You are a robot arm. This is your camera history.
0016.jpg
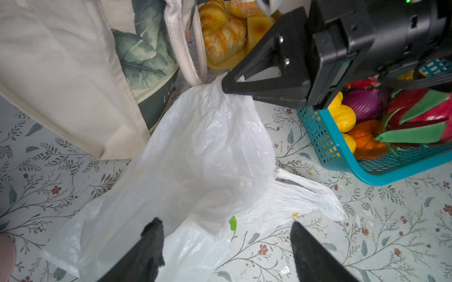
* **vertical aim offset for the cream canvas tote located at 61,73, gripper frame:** up: 3 inches
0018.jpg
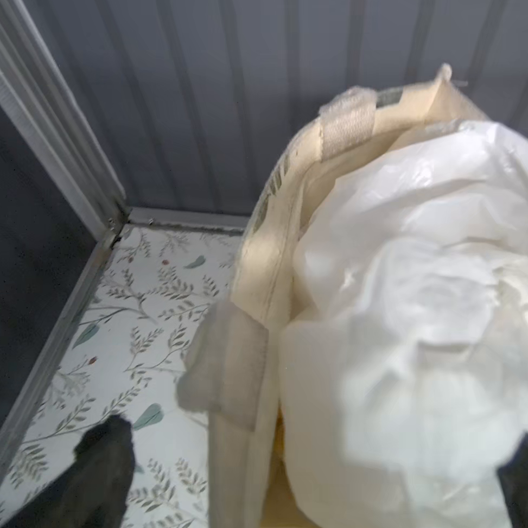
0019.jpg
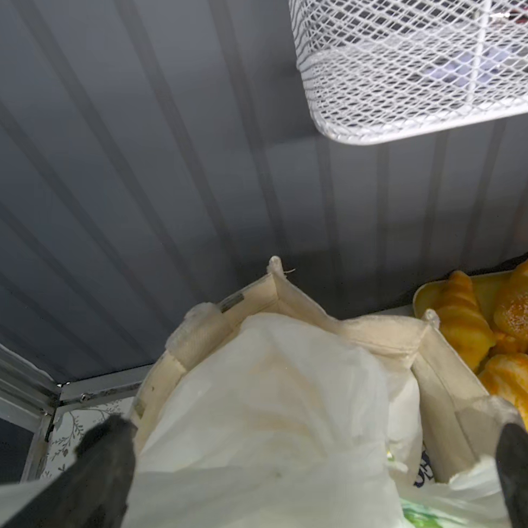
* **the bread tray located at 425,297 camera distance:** 19 inches
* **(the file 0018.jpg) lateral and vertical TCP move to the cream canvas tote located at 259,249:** left: 1 inch, up: 0 inches
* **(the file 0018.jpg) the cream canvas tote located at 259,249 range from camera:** 6 inches
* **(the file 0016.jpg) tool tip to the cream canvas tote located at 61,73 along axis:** 4 inches
